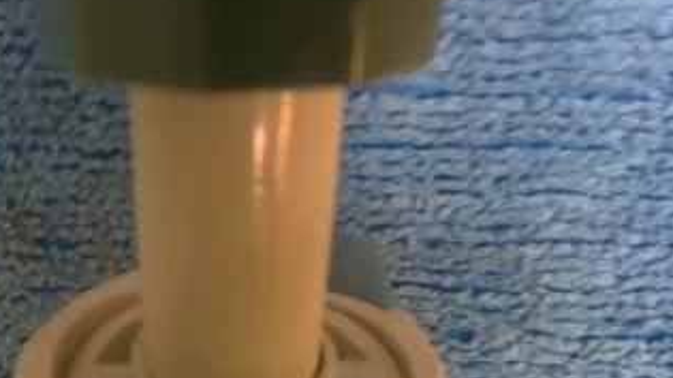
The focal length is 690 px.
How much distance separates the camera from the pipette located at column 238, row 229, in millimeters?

70 mm

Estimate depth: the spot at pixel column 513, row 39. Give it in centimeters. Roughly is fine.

10 cm

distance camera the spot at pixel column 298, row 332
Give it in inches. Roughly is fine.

3 in

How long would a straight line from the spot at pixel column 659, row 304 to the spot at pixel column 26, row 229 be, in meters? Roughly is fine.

0.10 m

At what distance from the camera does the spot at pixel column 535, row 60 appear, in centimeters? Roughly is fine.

11 cm

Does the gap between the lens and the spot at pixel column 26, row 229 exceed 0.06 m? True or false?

true

